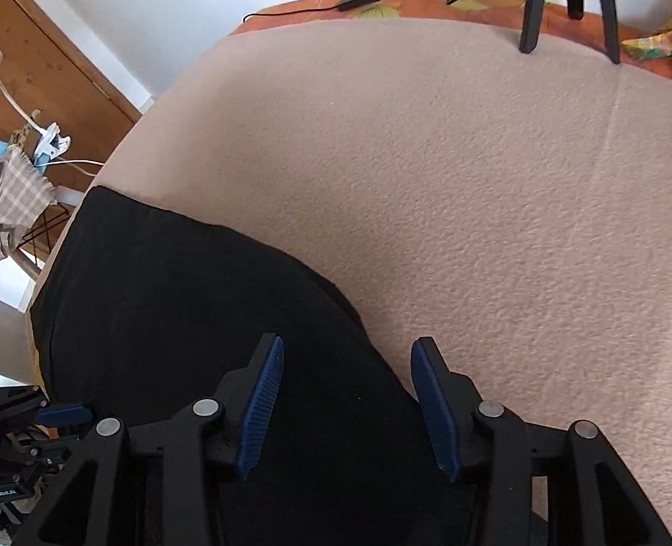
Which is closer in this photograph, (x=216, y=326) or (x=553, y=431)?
(x=553, y=431)

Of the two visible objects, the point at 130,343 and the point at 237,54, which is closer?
the point at 130,343

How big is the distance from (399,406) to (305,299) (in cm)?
6.5

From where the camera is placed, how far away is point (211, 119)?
11.63 inches

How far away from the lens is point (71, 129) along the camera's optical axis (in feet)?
3.311

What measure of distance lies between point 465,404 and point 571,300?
7.9cm

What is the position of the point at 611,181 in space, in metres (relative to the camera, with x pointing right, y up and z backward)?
(0.143, 0.046, -0.127)

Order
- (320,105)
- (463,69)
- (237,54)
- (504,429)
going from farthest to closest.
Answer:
(237,54) > (320,105) > (463,69) > (504,429)

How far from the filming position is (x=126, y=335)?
20.3 centimetres

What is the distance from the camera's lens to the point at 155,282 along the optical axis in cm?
21.0

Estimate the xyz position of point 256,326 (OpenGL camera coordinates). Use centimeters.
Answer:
(-3.9, -2.6, -16.3)

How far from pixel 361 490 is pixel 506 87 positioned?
23.7cm

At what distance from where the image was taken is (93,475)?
5.5cm

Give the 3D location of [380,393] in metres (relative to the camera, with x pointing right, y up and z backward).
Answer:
(0.018, -0.048, -0.127)

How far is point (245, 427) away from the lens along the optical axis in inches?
3.04

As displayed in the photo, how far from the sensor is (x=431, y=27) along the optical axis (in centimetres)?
22.9

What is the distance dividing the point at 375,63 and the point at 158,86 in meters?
1.337

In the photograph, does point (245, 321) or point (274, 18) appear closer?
point (245, 321)

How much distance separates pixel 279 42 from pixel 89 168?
1279 millimetres

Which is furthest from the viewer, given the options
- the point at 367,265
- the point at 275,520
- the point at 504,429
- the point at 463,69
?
the point at 463,69

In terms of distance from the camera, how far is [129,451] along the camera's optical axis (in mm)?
66

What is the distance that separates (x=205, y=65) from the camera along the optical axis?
394mm

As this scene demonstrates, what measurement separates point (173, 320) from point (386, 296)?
129 millimetres
